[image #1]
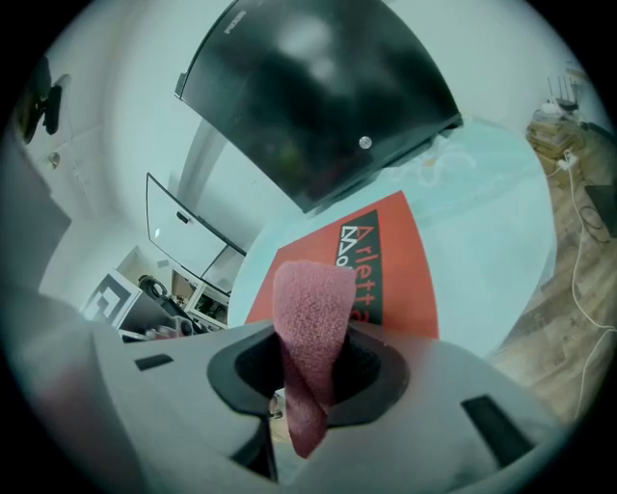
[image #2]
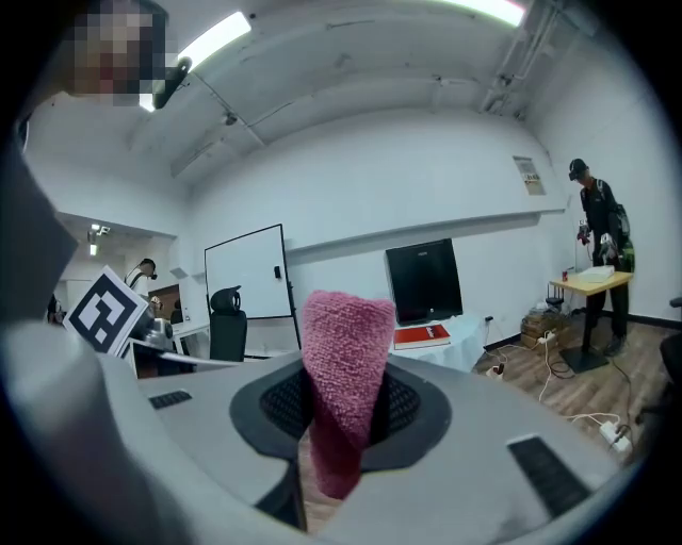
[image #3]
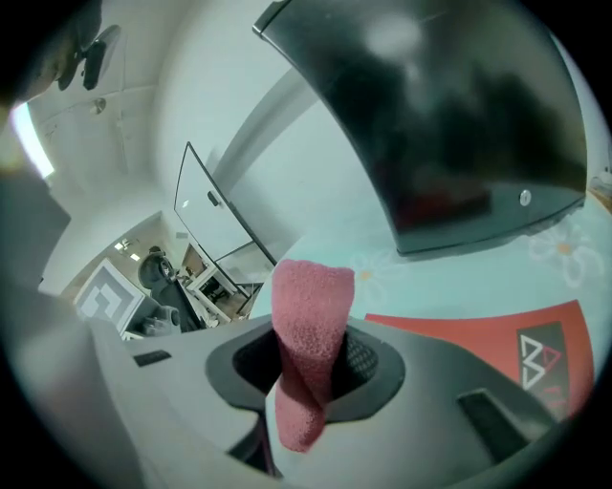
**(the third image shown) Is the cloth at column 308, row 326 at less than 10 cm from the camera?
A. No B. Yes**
B

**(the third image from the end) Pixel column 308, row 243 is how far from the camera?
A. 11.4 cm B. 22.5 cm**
B

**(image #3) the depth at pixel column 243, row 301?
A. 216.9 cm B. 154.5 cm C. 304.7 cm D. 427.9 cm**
A

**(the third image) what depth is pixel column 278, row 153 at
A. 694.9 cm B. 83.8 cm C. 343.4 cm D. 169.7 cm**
B

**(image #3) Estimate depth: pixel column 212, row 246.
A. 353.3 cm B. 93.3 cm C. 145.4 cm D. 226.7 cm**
C

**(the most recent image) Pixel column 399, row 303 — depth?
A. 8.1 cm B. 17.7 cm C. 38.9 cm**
B

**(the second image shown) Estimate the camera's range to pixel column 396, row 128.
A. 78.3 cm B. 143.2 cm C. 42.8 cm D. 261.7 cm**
B

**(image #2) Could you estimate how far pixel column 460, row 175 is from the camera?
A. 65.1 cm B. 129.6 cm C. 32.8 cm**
B

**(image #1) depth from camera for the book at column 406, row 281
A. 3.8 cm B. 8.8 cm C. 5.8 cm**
B

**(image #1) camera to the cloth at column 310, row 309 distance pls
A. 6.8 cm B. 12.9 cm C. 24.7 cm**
A

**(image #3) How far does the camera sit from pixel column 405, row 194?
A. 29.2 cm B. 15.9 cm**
B

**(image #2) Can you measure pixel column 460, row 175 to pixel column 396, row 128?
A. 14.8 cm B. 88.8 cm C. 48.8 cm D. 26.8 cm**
B

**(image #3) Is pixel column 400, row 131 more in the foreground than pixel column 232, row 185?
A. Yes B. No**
A

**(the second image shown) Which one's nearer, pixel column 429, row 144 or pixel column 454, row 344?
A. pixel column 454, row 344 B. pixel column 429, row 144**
A

